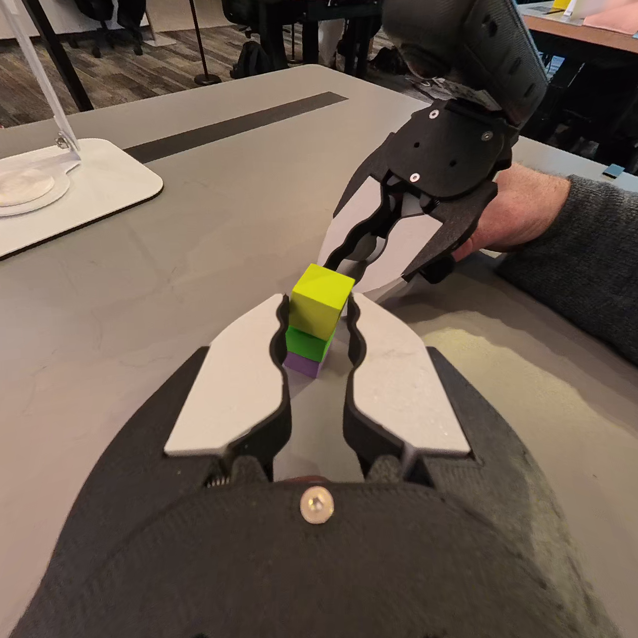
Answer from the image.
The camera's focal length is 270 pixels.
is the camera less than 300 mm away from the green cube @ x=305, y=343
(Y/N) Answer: Y.
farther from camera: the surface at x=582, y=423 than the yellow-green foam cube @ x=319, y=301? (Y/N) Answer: Y.
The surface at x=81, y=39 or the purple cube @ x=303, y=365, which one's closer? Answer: The purple cube @ x=303, y=365.
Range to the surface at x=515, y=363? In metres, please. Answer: Around 0.205 m.
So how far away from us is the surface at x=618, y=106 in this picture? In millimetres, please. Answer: Around 1150 mm.
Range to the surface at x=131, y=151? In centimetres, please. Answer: Around 33.5 cm.
